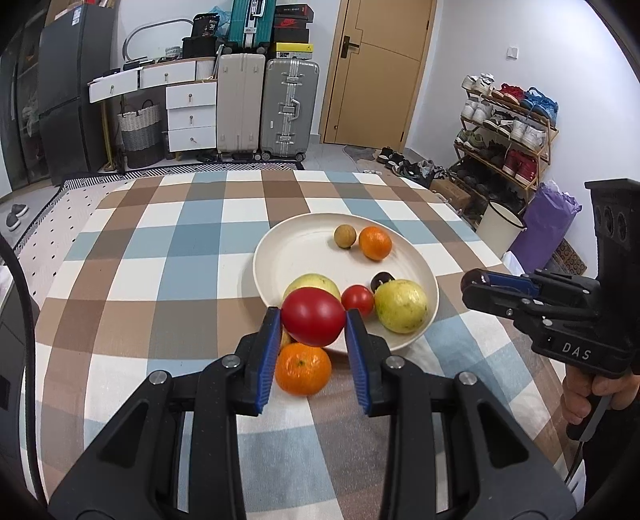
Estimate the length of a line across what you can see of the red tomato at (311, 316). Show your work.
True span ≈ 3.1 cm
Opposite edges: (293, 337), (332, 295)
Apparent span = √((332 − 293)² + (337 − 295)²) = 57 px
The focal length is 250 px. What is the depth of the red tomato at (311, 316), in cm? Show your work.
Depth = focal length × true span / apparent span = 250 × 3.1 / 57 = 13.6 cm
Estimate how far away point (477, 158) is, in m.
1.619
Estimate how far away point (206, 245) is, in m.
0.344
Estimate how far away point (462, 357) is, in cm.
25.4
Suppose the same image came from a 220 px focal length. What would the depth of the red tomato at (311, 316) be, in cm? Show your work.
Depth = focal length × true span / apparent span = 220 × 3.1 / 57 = 12.0 cm
